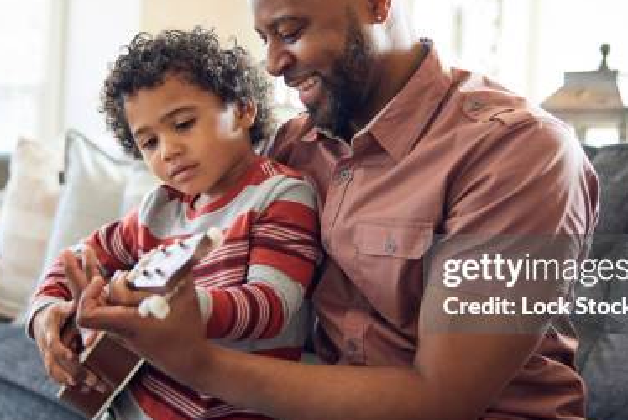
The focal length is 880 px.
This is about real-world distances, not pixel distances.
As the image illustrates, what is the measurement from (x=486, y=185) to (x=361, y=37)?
11.7 inches

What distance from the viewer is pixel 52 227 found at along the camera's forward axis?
8.19 feet

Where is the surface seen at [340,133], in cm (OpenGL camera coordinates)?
(4, 11, -125)

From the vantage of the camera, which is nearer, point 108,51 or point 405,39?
point 405,39

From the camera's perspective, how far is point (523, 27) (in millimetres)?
5129

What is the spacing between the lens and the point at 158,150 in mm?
1286

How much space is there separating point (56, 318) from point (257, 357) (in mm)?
340

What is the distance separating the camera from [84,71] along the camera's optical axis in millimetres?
5253

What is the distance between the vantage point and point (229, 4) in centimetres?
521

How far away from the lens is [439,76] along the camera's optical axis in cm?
117

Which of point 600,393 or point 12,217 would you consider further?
point 12,217

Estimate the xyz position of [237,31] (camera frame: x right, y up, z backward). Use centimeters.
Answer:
(-45, 105, -512)

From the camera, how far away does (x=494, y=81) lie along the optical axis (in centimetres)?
121

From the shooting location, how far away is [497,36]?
4.86 meters

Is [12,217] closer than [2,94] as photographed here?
Yes

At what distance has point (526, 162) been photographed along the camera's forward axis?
100 cm

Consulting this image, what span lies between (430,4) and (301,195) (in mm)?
3338

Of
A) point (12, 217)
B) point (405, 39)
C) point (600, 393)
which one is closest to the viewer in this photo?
point (405, 39)

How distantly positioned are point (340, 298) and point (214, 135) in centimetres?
31

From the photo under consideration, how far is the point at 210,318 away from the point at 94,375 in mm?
224

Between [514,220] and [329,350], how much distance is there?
0.36m

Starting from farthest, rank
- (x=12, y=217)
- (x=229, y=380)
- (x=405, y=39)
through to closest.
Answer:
(x=12, y=217), (x=405, y=39), (x=229, y=380)

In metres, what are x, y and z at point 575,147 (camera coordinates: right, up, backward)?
(0.31, 0.07, -1.04)
